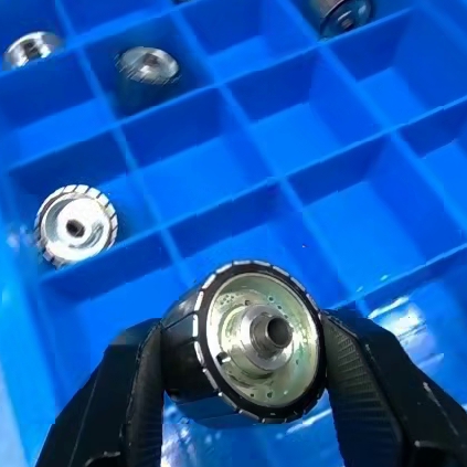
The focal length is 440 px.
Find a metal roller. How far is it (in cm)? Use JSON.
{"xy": [242, 339], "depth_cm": 9.4}
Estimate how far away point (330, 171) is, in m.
0.188
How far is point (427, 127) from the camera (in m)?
0.188
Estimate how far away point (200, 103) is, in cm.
19.8
